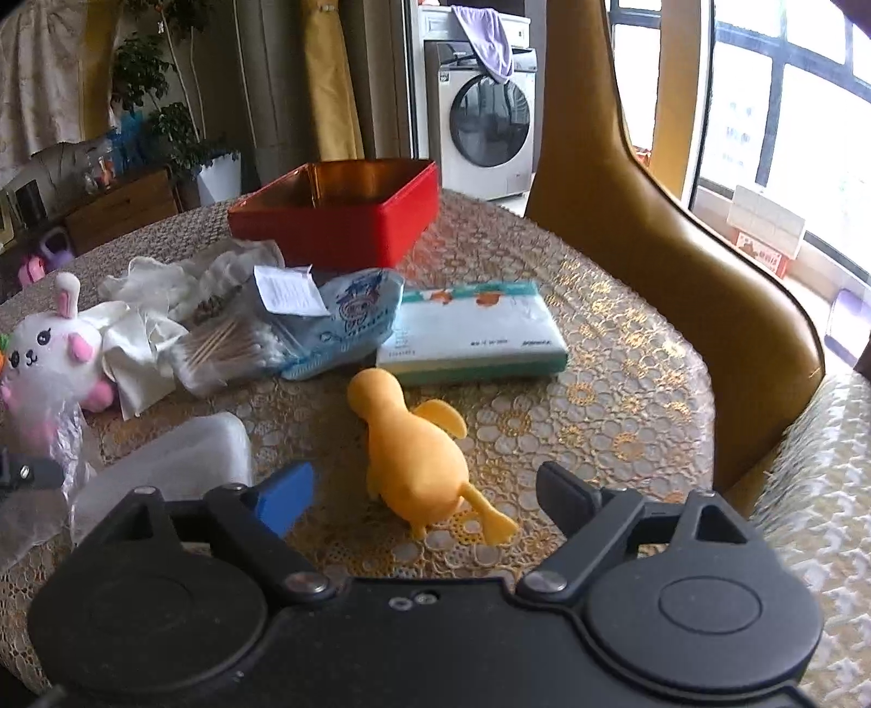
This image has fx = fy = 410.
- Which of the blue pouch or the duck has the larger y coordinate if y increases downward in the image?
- The duck
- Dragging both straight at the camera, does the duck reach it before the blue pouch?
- Yes
